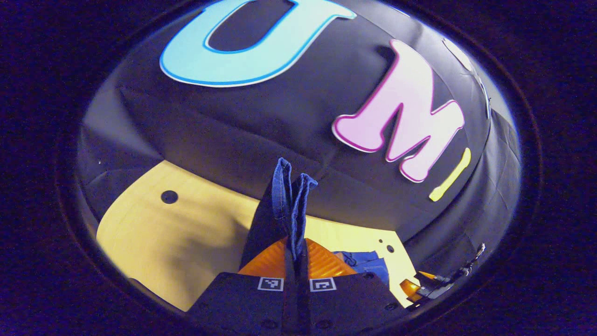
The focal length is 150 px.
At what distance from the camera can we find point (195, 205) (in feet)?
1.073

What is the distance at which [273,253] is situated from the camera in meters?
0.101

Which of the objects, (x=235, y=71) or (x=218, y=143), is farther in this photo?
(x=218, y=143)

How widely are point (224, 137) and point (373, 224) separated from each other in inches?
26.89

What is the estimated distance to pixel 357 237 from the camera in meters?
0.511

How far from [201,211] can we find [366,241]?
60.6 centimetres

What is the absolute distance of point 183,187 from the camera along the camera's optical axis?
0.351 meters

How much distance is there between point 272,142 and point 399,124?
268 mm

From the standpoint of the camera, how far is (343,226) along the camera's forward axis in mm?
535

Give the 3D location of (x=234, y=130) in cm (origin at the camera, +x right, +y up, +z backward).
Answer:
(-12.7, 9.0, -26.6)

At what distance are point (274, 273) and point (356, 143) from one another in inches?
10.96

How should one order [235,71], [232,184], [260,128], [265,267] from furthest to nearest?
1. [232,184]
2. [260,128]
3. [235,71]
4. [265,267]

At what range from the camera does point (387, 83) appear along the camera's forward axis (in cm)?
18.7

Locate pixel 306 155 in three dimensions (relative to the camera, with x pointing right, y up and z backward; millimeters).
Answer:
(17, 37, -310)

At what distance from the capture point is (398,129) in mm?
251

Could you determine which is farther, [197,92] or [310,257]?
[197,92]

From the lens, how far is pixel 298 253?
0.356ft
